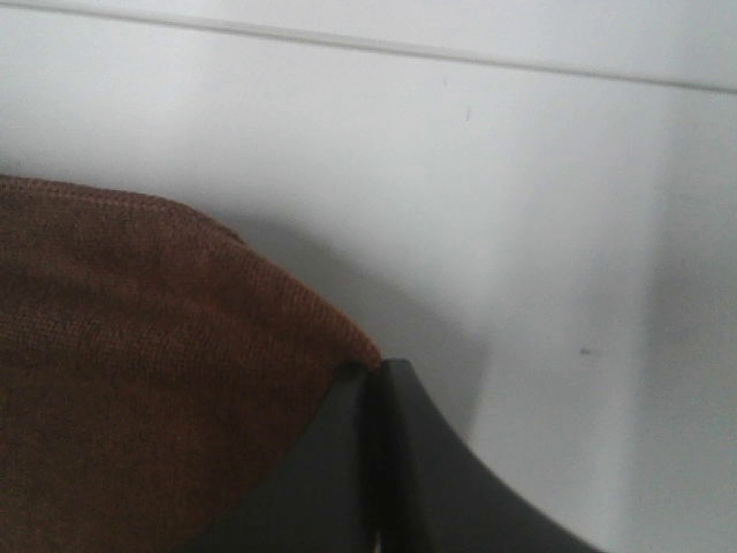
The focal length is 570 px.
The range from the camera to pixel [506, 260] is 18 cm.
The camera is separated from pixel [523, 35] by 20 cm.
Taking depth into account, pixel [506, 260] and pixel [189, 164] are 11 cm apart.
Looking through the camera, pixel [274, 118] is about 20 cm away.
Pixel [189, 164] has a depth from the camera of 21 cm.
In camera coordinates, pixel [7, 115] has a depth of 22 cm.
